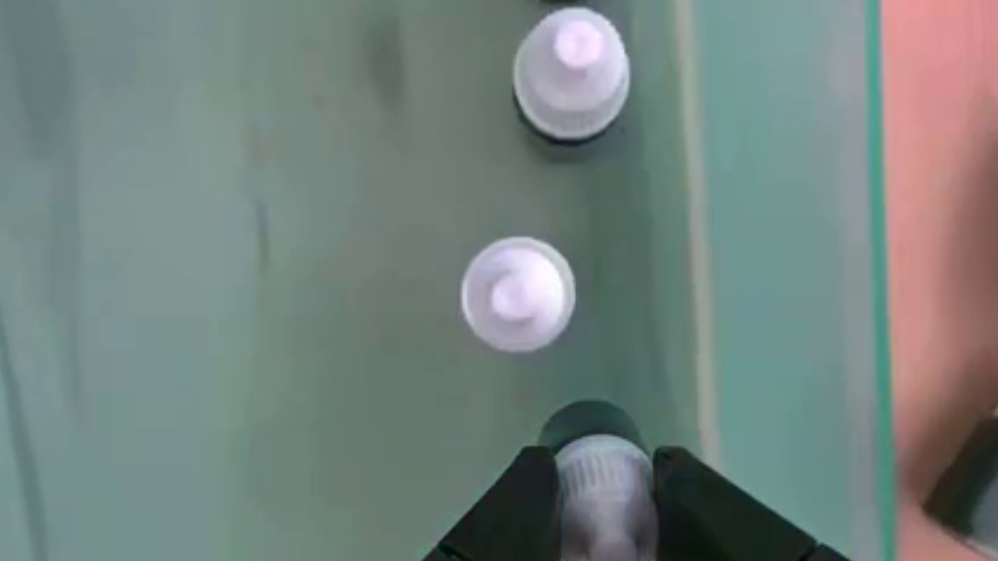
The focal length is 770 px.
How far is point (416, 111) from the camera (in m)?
0.15
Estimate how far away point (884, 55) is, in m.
0.15
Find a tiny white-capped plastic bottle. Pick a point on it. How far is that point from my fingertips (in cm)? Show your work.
Where the fingertips would meet: pixel (618, 488), depth ≈ 10.9 cm
Tiny white-capped plastic bottle: pixel (574, 73), depth ≈ 10.4 cm
Ahead = object depth − fingertip depth = 10.4 − 10.9 = -0.5 cm
Right of the fingertips ≈ -0.6 cm
Down from the fingertips ≈ -5.7 cm
Distance = √(ahead² + right² + down²) = √((-0.5)² + (-0.6)² + (-5.7)²) = 5.8 cm
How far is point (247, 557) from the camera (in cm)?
15.6
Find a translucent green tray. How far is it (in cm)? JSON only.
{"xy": [186, 160], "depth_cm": 14.8}
